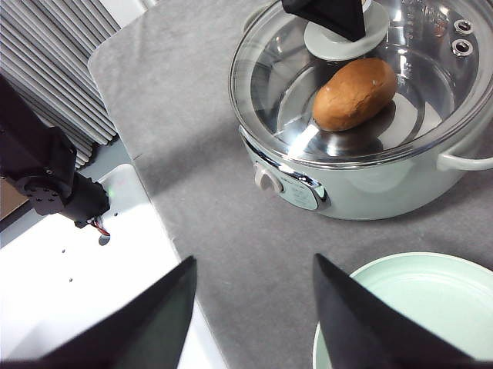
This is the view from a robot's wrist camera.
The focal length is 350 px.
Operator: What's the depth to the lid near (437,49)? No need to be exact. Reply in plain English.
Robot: The lid near (437,49) lies at roughly 0.35 m from the camera.
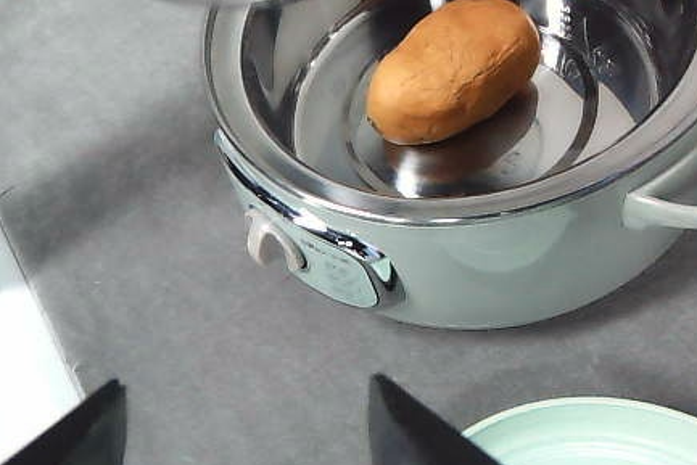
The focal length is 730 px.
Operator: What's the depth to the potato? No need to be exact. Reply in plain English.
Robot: The potato lies at roughly 0.35 m from the camera.
